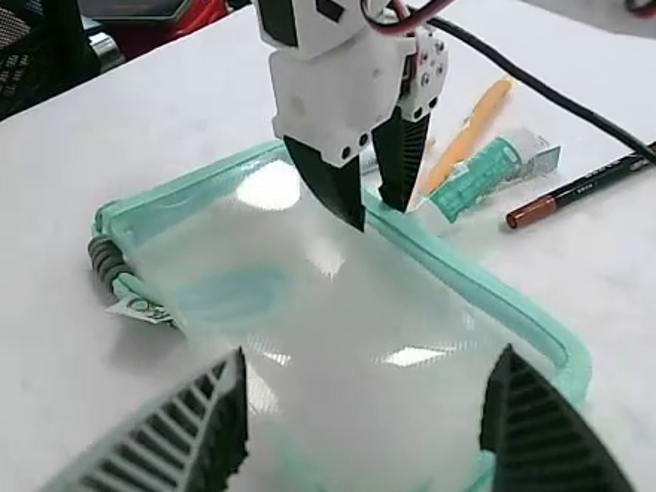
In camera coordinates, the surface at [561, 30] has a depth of 49.4 centimeters.
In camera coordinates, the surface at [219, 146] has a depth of 42.6 centimeters.
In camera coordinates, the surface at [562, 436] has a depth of 10.2 centimeters.
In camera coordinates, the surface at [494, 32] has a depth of 50.1 centimeters.
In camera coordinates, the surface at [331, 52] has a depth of 25.0 centimeters.
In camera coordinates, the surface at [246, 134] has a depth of 43.3 centimeters.
